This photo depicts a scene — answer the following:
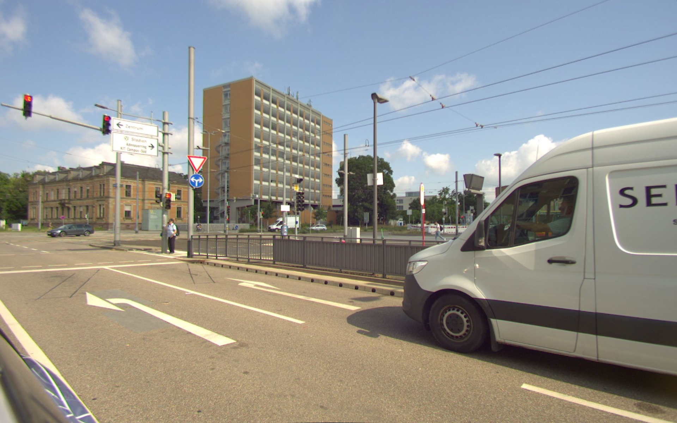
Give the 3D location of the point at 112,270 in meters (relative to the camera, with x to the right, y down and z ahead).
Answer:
(-7.10, 1.87, 11.30)

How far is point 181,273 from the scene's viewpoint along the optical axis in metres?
10.9

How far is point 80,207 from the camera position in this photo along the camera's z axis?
7645 centimetres

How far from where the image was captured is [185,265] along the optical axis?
13.1 metres

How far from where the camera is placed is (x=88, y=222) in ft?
246

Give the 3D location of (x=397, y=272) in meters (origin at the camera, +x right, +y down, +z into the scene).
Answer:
(1.54, 1.43, 8.37)

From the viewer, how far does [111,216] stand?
227ft

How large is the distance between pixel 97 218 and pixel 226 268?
74.1 meters

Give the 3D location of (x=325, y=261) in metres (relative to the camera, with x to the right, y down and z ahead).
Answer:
(-0.22, 1.42, 10.01)

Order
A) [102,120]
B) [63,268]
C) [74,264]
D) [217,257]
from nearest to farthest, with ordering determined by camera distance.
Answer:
[63,268] → [74,264] → [102,120] → [217,257]

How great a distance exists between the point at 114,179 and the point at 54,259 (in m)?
64.5

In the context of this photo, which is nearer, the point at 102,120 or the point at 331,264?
the point at 331,264

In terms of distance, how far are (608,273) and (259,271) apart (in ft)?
30.3

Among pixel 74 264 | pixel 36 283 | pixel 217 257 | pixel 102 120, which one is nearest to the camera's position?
pixel 36 283

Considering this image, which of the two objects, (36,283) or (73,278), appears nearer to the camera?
(36,283)

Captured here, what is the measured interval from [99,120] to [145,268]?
659cm

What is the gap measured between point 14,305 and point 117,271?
4.93 meters

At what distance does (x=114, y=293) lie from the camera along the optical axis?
24.3 ft

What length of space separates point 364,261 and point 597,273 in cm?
600

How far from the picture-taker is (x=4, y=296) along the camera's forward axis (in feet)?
22.9

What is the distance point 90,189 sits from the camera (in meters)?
75.2

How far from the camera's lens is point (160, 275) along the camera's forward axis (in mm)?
10452

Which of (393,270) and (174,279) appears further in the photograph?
(174,279)
